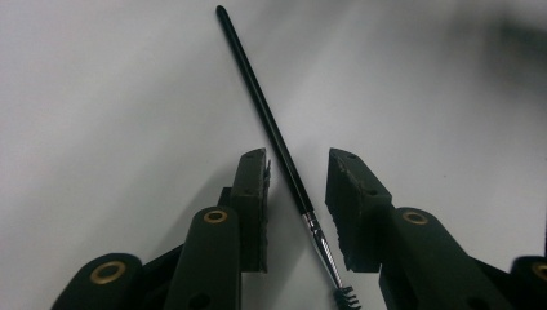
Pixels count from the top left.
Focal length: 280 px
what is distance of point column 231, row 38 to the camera 13.9 centimetres
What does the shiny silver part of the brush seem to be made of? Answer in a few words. Metal
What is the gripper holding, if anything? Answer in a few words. Nothing, its jaws are open
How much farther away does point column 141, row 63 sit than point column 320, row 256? 2.0 centimetres
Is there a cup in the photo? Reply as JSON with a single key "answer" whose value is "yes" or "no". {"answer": "no"}
